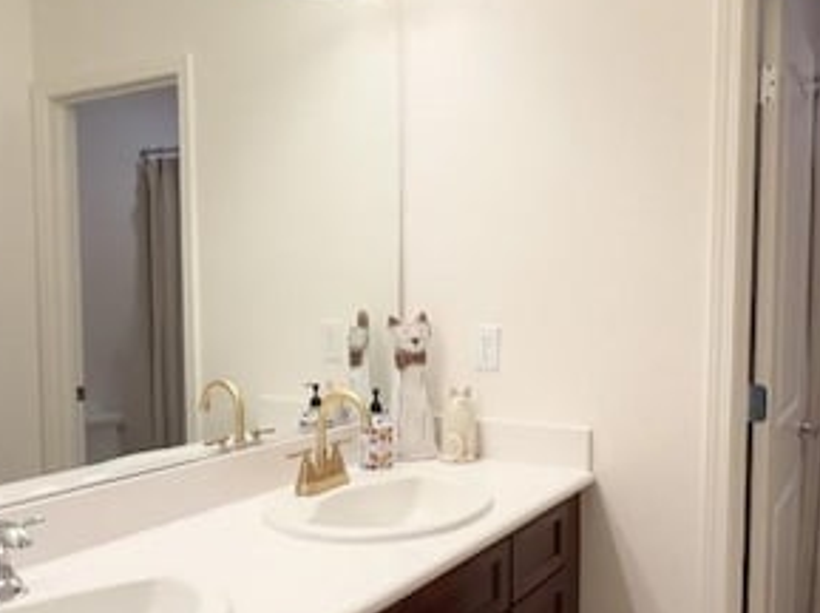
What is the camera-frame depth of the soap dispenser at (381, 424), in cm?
192.7
